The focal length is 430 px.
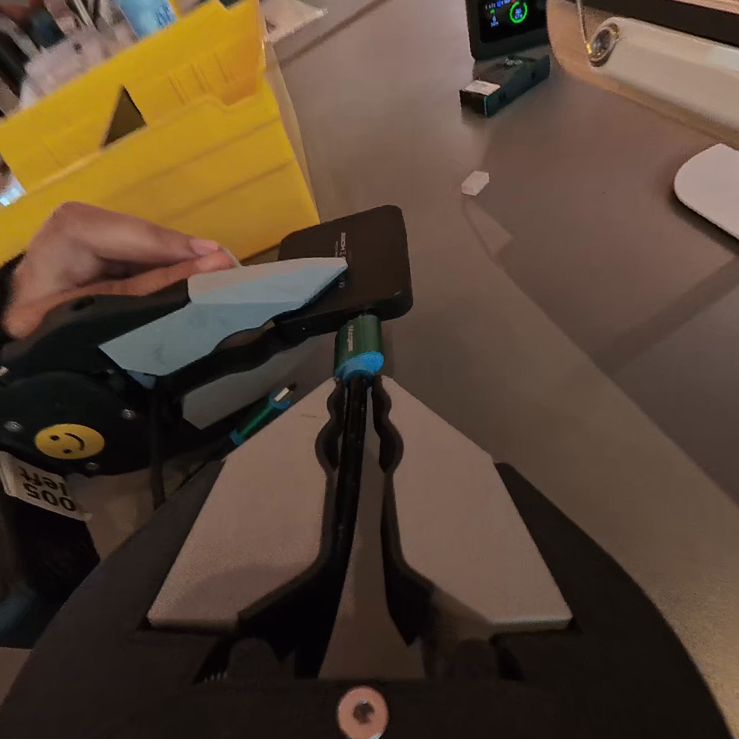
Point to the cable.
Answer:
(348, 468)

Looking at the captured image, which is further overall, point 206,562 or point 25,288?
point 25,288

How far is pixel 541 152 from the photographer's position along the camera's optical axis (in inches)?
11.85

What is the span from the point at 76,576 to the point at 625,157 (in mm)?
348

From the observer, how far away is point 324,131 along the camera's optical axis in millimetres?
426

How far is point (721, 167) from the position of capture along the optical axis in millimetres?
238

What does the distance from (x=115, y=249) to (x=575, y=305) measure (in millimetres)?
211

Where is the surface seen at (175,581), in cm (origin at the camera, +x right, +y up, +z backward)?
(-3.1, -3.4, -6.5)

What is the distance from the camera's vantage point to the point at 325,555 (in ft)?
0.229

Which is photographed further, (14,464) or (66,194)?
(66,194)

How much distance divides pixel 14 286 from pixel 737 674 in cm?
30.0

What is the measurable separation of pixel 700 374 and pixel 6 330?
0.292 m

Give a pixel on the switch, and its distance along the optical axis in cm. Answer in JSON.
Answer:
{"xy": [361, 256], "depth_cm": 19.2}

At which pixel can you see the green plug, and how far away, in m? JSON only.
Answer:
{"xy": [358, 339], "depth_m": 0.155}

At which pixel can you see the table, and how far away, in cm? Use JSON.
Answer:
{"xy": [623, 352], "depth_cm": 19.5}

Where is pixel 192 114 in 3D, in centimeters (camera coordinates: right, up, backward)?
(-10.0, 14.0, -25.8)

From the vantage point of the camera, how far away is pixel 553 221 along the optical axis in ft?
0.851

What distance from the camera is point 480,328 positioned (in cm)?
22.9

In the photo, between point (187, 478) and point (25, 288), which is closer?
point (25, 288)

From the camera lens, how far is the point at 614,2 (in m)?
0.179

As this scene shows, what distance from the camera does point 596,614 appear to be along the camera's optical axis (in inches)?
2.42
